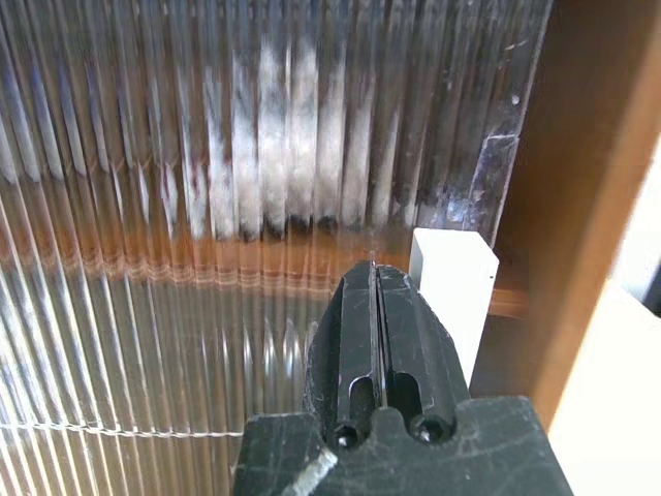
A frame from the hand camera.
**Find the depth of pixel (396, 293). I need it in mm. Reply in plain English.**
Measured from the camera, pixel (396, 293) is 87 millimeters away.

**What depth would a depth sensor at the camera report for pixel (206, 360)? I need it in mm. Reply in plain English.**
Along the camera's viewing axis, pixel (206, 360) is 182 millimeters out.

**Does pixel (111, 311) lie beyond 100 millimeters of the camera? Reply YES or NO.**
YES

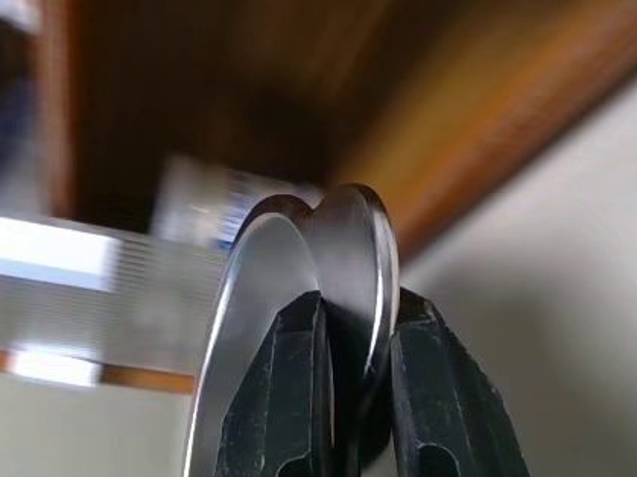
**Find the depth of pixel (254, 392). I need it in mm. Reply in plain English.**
Measured from the camera, pixel (254, 392) is 82 millimeters away.

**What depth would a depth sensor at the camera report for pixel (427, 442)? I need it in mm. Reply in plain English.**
Along the camera's viewing axis, pixel (427, 442) is 71 millimeters out.

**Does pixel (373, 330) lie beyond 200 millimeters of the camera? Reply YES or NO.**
NO

